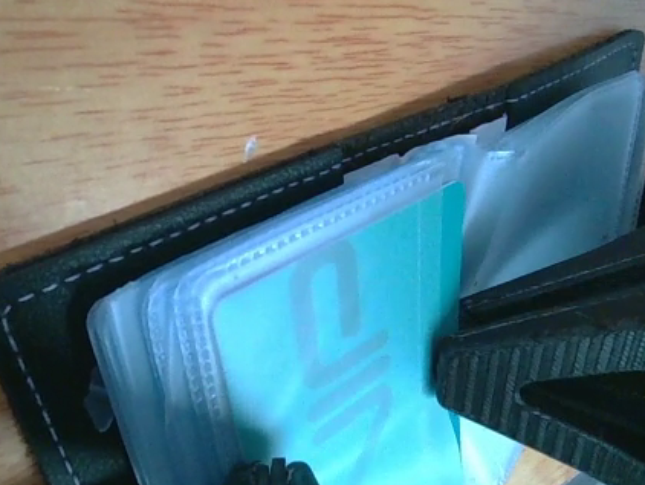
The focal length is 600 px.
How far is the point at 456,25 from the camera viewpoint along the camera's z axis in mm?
111

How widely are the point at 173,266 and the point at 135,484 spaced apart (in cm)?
3.4

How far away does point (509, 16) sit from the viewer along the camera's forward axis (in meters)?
0.121

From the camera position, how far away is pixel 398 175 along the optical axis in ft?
0.324

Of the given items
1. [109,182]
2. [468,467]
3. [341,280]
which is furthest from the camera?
[468,467]

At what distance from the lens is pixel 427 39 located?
0.107m

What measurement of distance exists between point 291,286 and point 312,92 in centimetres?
3.0

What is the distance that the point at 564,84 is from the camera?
0.440 feet

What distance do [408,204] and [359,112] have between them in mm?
17

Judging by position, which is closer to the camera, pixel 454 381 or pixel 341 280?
pixel 341 280

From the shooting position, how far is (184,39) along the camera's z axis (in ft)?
0.248

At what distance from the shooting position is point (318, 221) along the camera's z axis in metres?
0.089

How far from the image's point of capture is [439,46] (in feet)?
0.359

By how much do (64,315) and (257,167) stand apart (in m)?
0.035

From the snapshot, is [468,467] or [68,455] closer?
[68,455]

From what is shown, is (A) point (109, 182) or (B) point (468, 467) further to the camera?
(B) point (468, 467)

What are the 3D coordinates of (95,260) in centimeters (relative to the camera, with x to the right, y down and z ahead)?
(-2.8, 0.2, 7.2)

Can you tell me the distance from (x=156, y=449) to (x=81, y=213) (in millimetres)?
34

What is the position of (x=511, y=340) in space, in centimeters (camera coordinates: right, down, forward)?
(3.4, 1.8, 11.1)

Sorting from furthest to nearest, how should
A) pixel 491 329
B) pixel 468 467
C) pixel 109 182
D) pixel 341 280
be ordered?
pixel 468 467 > pixel 491 329 > pixel 341 280 > pixel 109 182

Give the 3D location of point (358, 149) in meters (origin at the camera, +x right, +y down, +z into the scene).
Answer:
(0.006, -0.015, 0.099)

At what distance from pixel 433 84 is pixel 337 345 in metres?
0.050

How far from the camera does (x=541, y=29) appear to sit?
0.129 m
